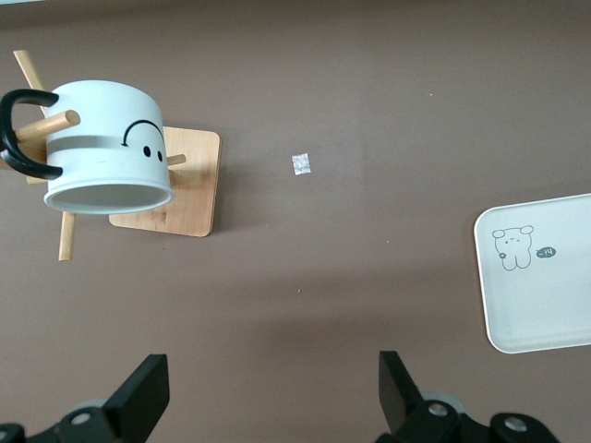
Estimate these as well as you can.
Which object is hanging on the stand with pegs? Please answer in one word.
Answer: Mug
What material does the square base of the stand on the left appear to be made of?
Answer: Light-coloured wood
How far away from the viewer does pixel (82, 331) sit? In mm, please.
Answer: Approximately 575 mm
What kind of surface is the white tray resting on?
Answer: A plain brown surface
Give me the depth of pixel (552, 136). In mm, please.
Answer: Approximately 519 mm
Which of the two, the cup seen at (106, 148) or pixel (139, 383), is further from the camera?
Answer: The cup seen at (106, 148)
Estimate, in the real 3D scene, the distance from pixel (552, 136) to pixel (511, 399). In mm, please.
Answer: Approximately 398 mm
